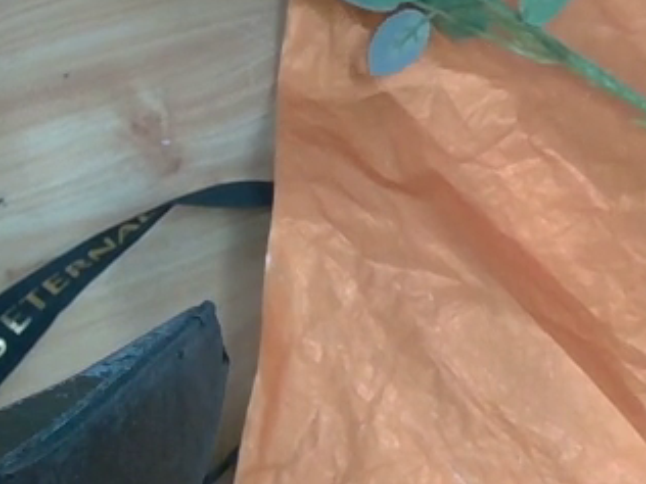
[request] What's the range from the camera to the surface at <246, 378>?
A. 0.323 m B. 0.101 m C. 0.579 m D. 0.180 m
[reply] A
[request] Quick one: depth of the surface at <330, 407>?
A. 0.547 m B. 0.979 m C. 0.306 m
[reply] C
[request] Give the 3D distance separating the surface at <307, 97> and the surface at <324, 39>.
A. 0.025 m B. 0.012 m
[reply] A
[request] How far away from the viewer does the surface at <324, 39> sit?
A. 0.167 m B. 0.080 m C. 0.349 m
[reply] C
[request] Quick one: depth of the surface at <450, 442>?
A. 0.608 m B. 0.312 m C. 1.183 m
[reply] B
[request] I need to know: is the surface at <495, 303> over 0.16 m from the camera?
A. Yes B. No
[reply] A
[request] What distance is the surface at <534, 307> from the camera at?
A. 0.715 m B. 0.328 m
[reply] B
